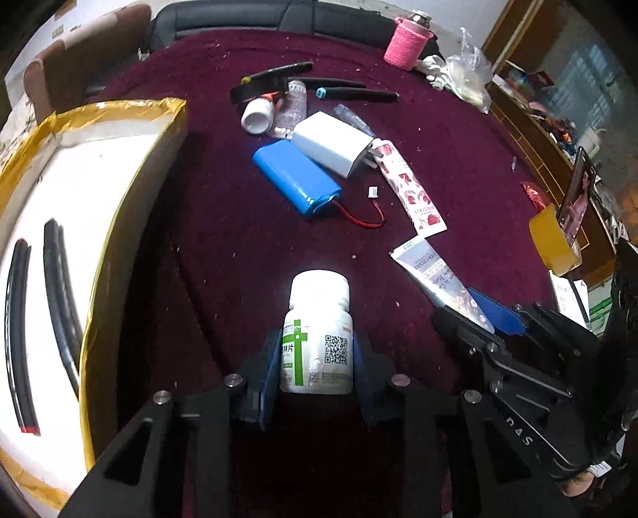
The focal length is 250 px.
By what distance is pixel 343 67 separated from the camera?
0.33 m

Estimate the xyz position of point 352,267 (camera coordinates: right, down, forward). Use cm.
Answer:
(2.3, -0.1, 15.5)

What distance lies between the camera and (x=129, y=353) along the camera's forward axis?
0.10m

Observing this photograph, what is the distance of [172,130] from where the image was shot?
0.437 ft

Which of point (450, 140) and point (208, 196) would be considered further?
point (450, 140)

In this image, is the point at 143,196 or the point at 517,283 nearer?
the point at 143,196

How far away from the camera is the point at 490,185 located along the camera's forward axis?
0.26m

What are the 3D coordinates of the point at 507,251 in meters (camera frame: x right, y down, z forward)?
(0.211, -0.019, 0.211)

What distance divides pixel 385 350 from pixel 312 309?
59mm

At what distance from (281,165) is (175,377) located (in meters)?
0.15

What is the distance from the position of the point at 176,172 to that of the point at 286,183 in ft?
0.29

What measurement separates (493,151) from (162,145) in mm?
502

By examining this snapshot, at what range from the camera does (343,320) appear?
0.357 ft

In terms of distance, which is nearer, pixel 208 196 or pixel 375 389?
pixel 375 389

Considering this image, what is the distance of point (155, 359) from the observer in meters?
0.10

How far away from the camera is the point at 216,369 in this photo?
0.11m

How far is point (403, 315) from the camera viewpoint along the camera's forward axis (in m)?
0.15

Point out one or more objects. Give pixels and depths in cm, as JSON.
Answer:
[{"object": "maroon velvet tablecloth", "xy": [458, 167], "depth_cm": 25.3}]
